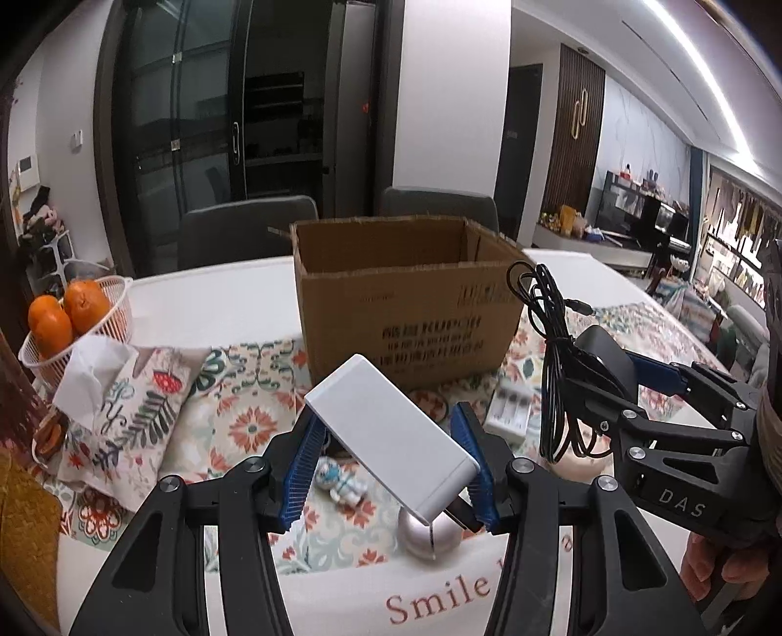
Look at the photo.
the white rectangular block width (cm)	2.3
